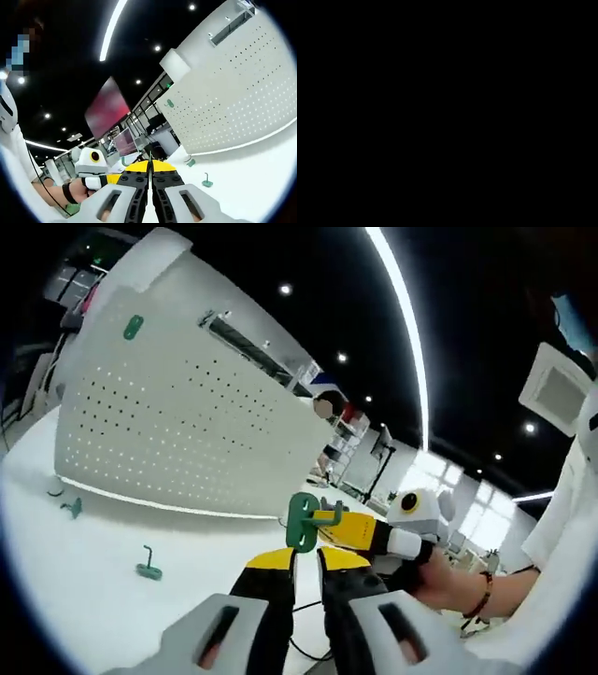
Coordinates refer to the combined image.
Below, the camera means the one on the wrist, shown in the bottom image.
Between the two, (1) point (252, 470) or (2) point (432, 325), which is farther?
(2) point (432, 325)

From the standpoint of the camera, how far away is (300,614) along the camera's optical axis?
280 millimetres

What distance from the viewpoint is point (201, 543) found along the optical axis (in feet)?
1.101

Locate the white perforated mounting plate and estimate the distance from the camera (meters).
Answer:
[178, 413], 0.310 meters

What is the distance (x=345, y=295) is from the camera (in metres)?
1.889

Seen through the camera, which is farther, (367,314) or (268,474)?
(367,314)

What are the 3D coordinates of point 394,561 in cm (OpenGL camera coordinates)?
(8.3, -9.6, -14.8)

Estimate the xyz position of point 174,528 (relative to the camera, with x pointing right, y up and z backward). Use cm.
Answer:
(-26.6, -15.0, -32.2)

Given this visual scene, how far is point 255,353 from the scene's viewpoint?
2429 millimetres

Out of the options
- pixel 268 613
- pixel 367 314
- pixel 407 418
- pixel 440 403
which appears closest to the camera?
pixel 268 613

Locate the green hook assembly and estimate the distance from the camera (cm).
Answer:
(303,520), 13.3 cm

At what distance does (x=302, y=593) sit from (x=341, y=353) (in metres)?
3.827

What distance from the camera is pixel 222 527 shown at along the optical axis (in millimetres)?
439

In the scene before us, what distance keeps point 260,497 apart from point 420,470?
19.361 ft

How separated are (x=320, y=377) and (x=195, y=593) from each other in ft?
13.933

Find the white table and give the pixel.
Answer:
(84, 600)

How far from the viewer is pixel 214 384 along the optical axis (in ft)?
1.104

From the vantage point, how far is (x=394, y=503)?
224 millimetres

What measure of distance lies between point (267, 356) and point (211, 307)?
1.138 metres

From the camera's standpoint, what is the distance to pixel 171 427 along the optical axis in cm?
31.2
